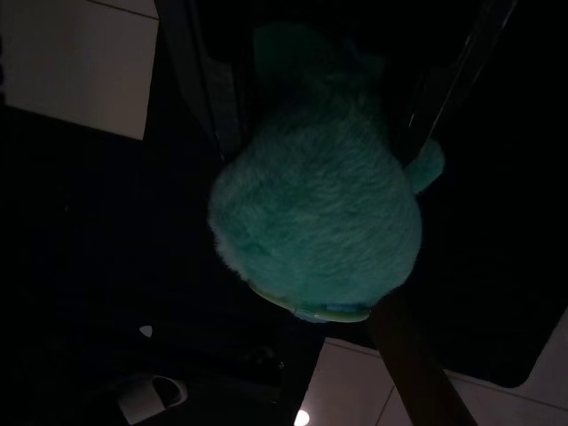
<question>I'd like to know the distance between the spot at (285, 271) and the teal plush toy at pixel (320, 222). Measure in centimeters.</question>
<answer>1.6 centimeters</answer>
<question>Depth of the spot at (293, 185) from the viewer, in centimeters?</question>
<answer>7.7 centimeters</answer>
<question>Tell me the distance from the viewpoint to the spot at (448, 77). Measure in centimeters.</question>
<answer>6.8 centimeters</answer>
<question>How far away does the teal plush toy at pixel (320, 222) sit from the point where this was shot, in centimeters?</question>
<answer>7.6 centimeters</answer>
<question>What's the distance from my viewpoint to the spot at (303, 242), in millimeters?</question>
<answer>78 millimeters</answer>
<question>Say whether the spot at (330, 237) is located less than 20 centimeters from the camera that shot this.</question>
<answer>yes</answer>
